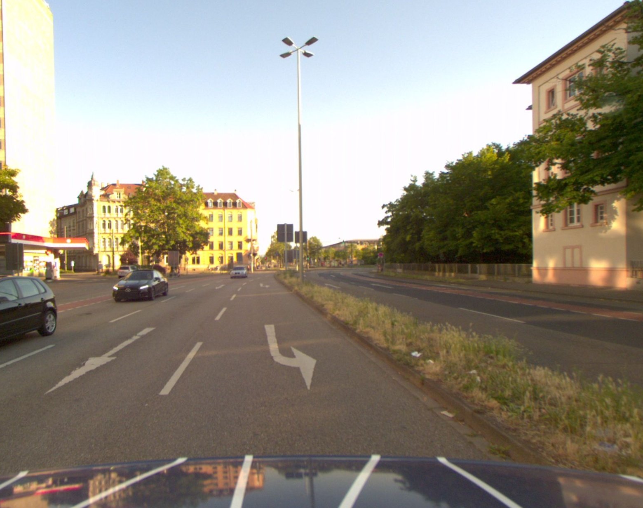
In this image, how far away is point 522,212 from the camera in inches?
1296

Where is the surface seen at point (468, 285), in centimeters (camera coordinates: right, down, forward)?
(929, 217, 2739)

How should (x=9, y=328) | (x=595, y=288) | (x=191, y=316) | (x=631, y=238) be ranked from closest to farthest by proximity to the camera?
1. (x=9, y=328)
2. (x=191, y=316)
3. (x=631, y=238)
4. (x=595, y=288)

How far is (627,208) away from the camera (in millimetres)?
20594

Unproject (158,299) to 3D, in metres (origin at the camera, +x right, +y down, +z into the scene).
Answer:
(-8.17, 2.27, 17.29)

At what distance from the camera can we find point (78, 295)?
20.5 meters

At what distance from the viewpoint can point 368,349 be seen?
22.2 ft

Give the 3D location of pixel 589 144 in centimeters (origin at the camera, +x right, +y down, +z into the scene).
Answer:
(1086, -455, 1863)

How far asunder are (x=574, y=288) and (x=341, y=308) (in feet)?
54.9

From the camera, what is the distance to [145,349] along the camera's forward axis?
22.7 ft

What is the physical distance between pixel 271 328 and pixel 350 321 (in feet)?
7.81

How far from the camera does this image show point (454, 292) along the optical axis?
71.3 feet

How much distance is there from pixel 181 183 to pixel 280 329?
51934mm

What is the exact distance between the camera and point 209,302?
52.0ft

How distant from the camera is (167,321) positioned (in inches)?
412

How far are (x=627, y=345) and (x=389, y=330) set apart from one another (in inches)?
176

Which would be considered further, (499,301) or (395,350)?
(499,301)

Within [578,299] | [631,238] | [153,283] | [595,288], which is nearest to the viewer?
[153,283]

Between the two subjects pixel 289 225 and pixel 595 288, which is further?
pixel 289 225

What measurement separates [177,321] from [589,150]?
1834 centimetres

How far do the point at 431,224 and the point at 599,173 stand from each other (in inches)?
730

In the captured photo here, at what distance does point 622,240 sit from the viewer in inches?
816
